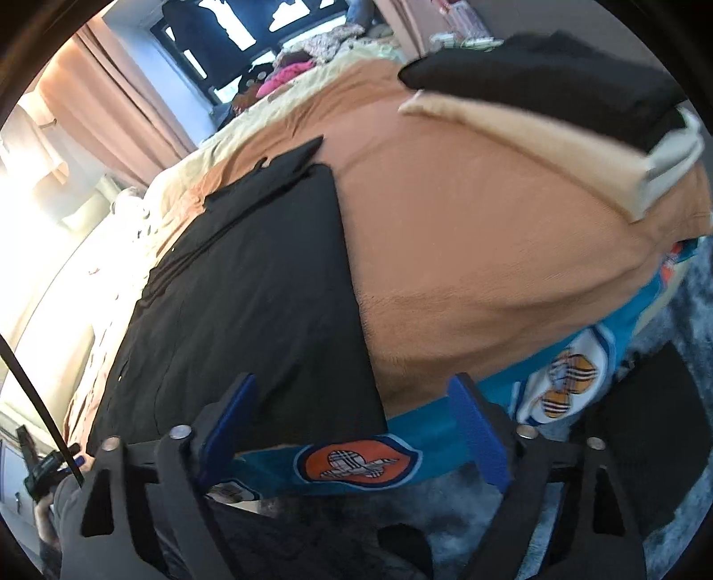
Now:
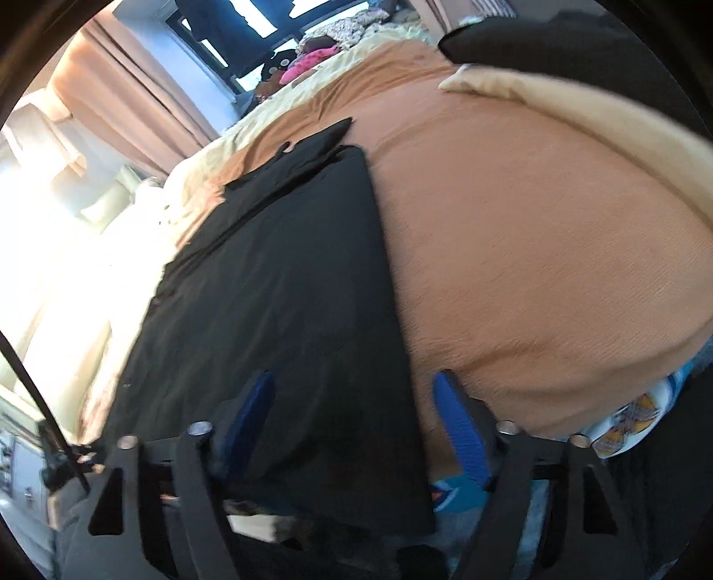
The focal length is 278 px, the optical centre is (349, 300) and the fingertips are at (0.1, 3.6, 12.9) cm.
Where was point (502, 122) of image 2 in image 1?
[447, 141]
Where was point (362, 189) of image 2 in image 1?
[330, 204]
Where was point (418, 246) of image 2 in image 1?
[375, 256]
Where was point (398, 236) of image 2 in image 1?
[359, 247]
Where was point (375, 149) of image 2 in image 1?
[342, 166]
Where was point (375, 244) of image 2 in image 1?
[339, 253]
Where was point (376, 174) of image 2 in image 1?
[342, 190]
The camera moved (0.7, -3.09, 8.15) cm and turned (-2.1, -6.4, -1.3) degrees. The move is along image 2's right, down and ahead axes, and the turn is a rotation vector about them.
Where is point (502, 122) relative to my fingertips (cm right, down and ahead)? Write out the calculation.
Same point in image 1: (447, 141)
Lens distortion: too large to triangulate
Estimated depth ~ 17.6 cm
Right of the camera ~ 13.2 cm
Down from the camera ~ -15.3 cm
Offset = (right, down, depth) - fingertips = (13.2, -15.3, 17.6) - (0.1, 3.6, 12.9) = (13.1, -18.9, 4.7) cm
Between the fingers? no
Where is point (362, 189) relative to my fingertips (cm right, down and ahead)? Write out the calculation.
Same point in image 1: (330, 204)
Lens distortion: small
Without the rotation = (330, 204) rotated by (2.1, 6.4, 1.3) degrees = (363, 192)
Disparity in y = 192 - 189 = 3 px, too small to triangulate
Estimated depth ~ 21.9 cm
Right of the camera ~ 1.1 cm
Down from the camera ~ -9.2 cm
Offset = (right, down, depth) - fingertips = (1.1, -9.2, 21.9) - (0.1, 3.6, 12.9) = (1.0, -12.8, 9.0) cm
Between the fingers? no
